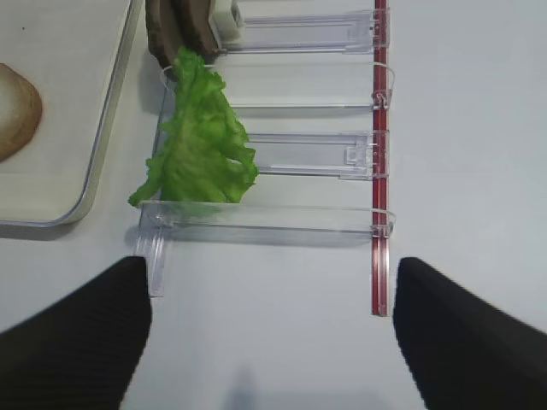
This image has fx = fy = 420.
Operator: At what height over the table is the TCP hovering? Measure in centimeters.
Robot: about 18.2 centimetres
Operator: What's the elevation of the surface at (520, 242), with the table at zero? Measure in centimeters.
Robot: about 0.0 centimetres
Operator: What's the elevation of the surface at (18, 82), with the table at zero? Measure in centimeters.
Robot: about 2.2 centimetres
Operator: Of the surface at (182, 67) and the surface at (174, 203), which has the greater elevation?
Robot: the surface at (182, 67)
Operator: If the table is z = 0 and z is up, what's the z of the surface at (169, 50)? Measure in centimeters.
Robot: about 6.7 centimetres
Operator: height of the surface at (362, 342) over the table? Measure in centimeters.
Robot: about 0.0 centimetres
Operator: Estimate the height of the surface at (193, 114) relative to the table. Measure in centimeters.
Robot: about 7.7 centimetres
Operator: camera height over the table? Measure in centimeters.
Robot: about 30.4 centimetres
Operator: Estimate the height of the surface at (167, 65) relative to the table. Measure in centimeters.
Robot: about 6.0 centimetres
